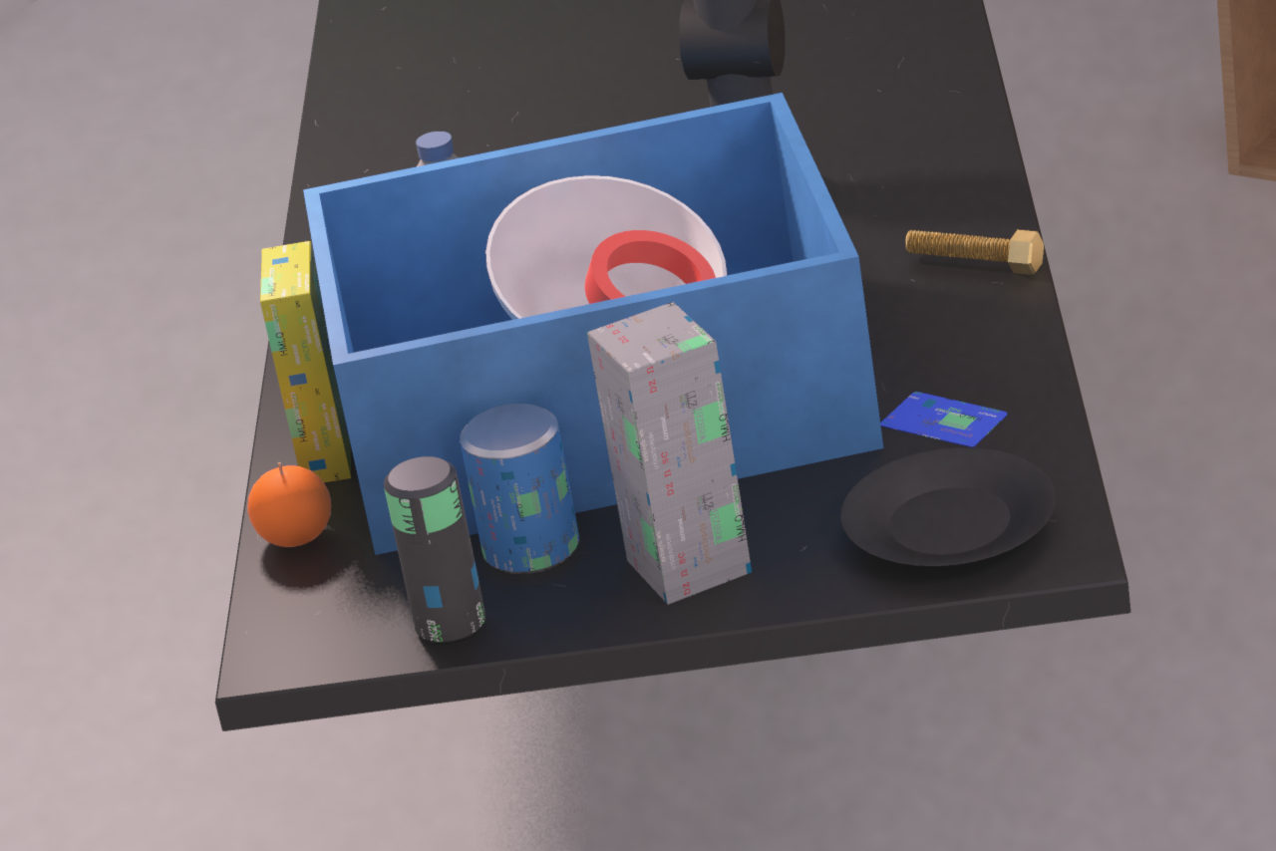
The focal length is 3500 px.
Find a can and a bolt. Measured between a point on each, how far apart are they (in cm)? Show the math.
Can: at (435, 549), depth ~ 251.7 cm
Bolt: at (985, 248), depth ~ 291.2 cm
Difference in the image plane ~ 49.5 cm
Depth difference = 291.2 - 251.7 = 39.5 cm
Distance = sqrt(difference in the image plane**2 + depth difference**2) = sqrt(49.5**2 + 39.5**2) = 63.3 cm
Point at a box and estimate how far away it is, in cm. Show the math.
Pixel: (304, 360)
Edge pixels: (280, 246), (326, 482)
Span in pixels = sqrt((326 - 280)**2 + (482 - 246)**2) = 240 px
Real span ~ 19.0 cm
Depth = focal length * real span / span in pixels = 3500 * 19.0 / 240 = 277.1 cm
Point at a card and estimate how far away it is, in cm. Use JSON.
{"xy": [943, 419], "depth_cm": 272.8}
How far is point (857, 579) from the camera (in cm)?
255.7
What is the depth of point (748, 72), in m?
2.994
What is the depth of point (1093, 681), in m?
3.564
